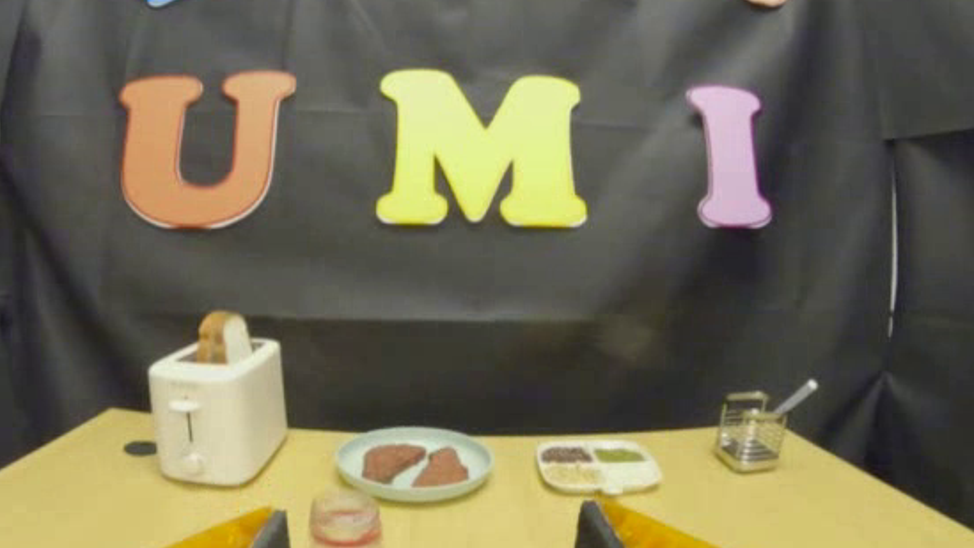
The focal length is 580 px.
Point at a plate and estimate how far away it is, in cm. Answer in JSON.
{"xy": [430, 437], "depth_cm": 78.6}
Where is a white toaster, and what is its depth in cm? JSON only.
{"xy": [217, 401], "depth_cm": 61.1}
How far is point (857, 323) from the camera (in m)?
0.97
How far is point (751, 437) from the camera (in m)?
0.69
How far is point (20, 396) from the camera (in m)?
0.89
